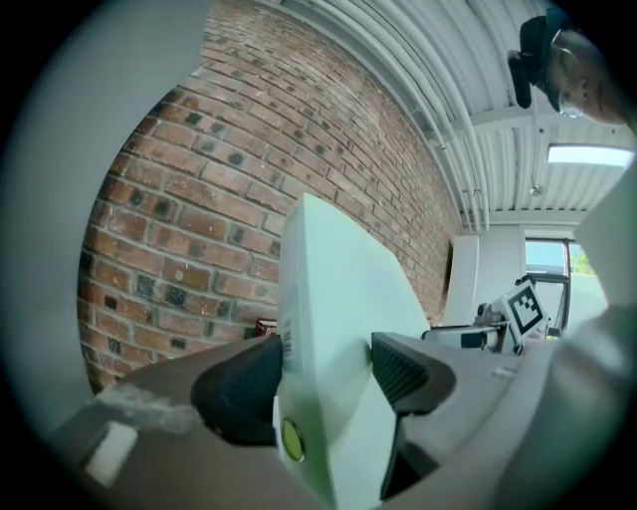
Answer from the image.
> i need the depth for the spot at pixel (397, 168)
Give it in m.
0.690 meters
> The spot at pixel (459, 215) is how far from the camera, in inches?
68.4 inches
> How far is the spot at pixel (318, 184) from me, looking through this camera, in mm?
433 millimeters
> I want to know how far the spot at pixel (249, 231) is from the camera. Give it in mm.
334 millimeters
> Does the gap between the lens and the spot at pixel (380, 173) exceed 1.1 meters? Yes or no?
No
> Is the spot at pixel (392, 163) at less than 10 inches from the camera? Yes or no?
No
